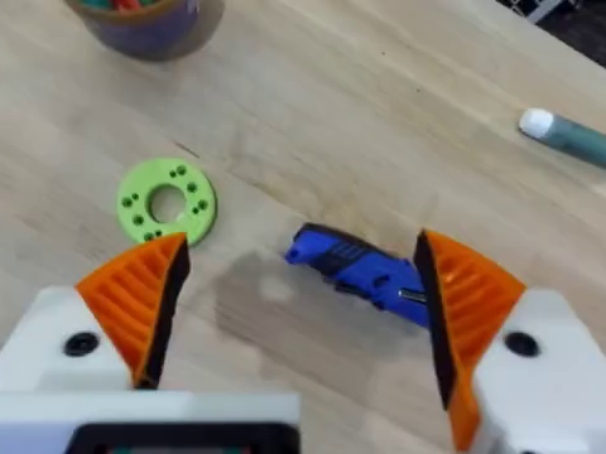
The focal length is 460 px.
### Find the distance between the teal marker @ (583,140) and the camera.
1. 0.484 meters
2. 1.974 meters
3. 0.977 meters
1. 0.484 meters

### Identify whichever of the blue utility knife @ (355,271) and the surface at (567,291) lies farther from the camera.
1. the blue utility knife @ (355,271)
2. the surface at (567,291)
2. the surface at (567,291)

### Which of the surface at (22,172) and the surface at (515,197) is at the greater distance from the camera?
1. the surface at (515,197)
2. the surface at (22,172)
1. the surface at (515,197)

